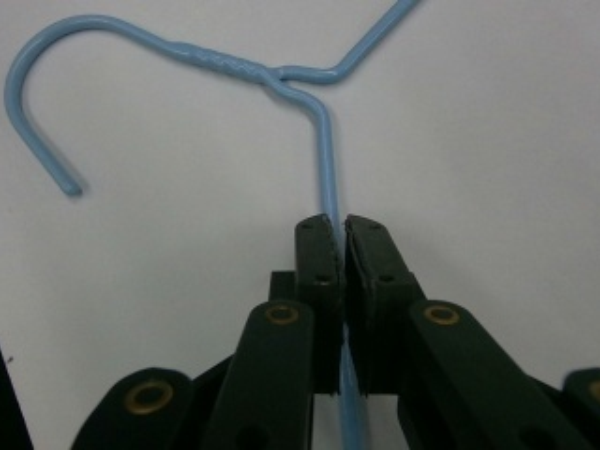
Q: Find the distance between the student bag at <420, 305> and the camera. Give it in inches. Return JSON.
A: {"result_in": null}
